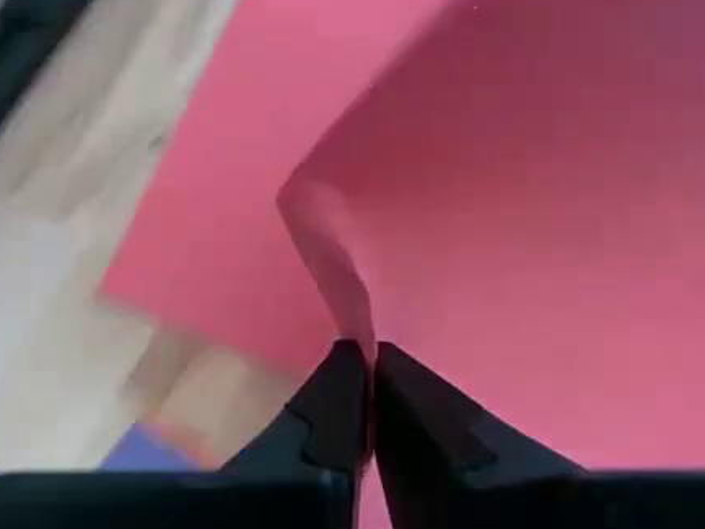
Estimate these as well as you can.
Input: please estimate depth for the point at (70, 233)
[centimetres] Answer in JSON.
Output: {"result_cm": 21.4}
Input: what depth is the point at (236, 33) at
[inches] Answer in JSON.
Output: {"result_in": 9.5}
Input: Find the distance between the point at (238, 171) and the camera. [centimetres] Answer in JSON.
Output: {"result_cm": 23.8}
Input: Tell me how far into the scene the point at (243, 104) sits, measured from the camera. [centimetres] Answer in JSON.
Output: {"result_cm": 24.0}
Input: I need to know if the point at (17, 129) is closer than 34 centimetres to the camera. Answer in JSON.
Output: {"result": true}
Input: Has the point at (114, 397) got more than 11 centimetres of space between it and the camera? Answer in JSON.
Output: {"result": true}
